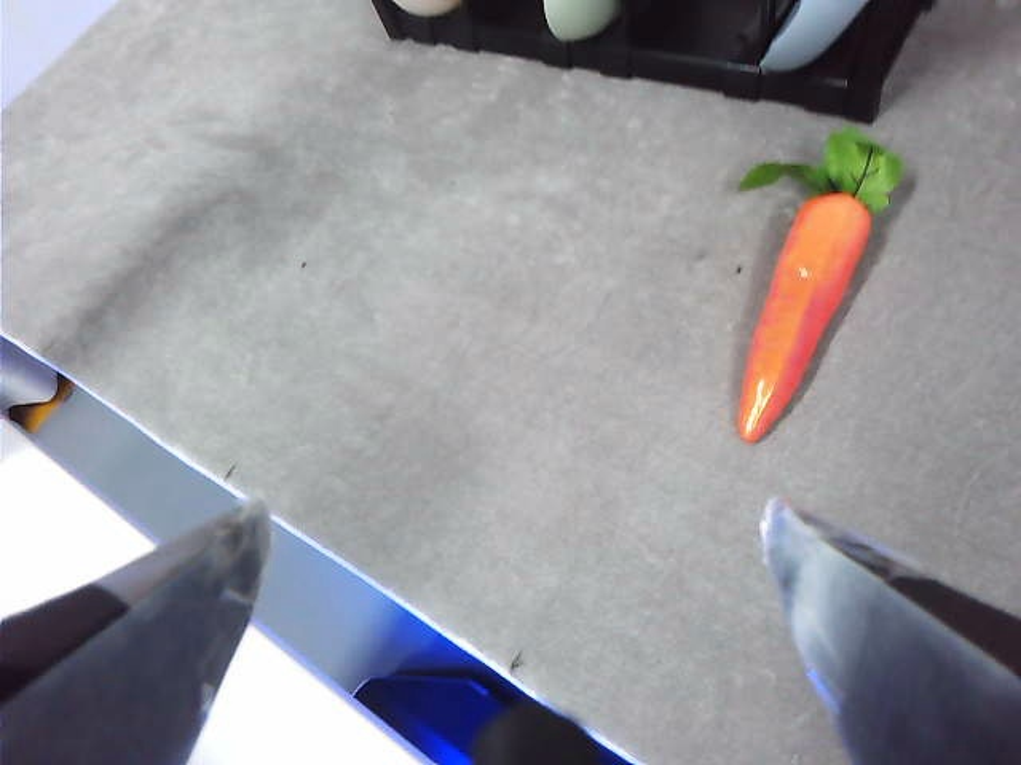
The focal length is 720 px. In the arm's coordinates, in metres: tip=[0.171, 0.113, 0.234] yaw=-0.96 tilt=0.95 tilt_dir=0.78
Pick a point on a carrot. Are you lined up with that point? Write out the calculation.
Carrot: pixel (852, 184)
Going straight down, the gripper lands at: (637, 701)
Offset right in the picture ≈ 0.140 m
Offset up in the picture ≈ 0.249 m
Picture right, in the arm's axes = (cos(yaw), sin(yaw)) = (cos(-0.96), sin(-0.96)) = (0.574, -0.819)
Picture up, in the arm's axes = (-sin(yaw), cos(yaw)) = (0.819, 0.574)
Move = offset right * picture right + offset up * picture up = 0.140 * (0.574, -0.819) + 0.249 * (0.819, 0.574) = (0.284, 0.028) m
Goal = tip + move = (0.171, 0.113) + (0.284, 0.028) = (0.455, 0.141) m
Length of the move = sqrt(0.284^2 + 0.028^2) = 0.285 m
Lined up (within 0.02 m)? 0.285 >= 0.02, so no
